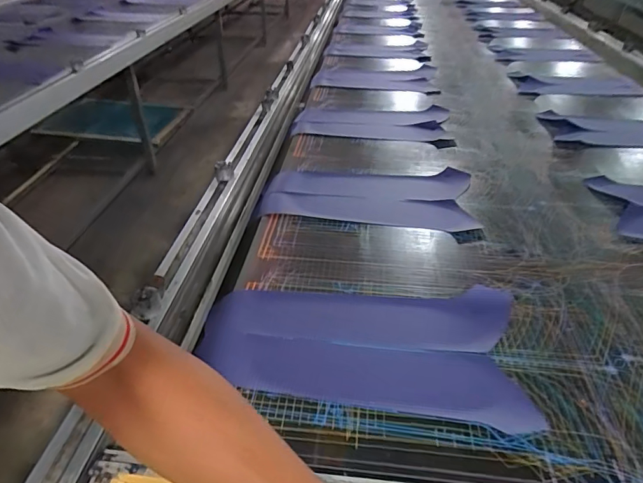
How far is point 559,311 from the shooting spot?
2.209 ft

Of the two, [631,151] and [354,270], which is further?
[631,151]

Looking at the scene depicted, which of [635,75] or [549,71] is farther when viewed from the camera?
[549,71]

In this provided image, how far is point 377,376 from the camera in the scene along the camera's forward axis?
1.922 ft

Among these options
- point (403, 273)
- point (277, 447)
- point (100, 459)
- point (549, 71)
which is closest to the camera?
point (277, 447)

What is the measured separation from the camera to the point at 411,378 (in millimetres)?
585

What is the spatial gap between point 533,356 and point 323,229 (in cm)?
42.4

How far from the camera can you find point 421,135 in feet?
4.044

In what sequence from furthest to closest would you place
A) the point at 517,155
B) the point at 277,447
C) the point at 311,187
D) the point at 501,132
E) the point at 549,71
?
the point at 549,71
the point at 501,132
the point at 517,155
the point at 311,187
the point at 277,447

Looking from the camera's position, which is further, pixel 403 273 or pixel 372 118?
pixel 372 118

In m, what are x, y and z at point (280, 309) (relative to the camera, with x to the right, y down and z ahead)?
(-0.062, 0.103, 0.663)

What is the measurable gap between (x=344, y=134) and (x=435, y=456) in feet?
3.066

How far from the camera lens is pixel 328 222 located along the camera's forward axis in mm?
878

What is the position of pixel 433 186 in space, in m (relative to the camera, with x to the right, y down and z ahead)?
(0.252, -0.123, 0.989)

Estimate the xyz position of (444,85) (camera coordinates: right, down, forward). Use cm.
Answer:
(44.8, -56.9, 161.2)

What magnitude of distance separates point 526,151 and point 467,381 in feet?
2.551

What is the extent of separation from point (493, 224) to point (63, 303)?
77.9 centimetres

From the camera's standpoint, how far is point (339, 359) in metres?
0.610

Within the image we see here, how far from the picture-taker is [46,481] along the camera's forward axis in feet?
1.532

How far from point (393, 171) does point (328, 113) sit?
1.479 ft

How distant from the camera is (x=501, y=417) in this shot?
528mm

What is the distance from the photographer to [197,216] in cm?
86.1

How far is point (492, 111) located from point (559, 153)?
316 mm
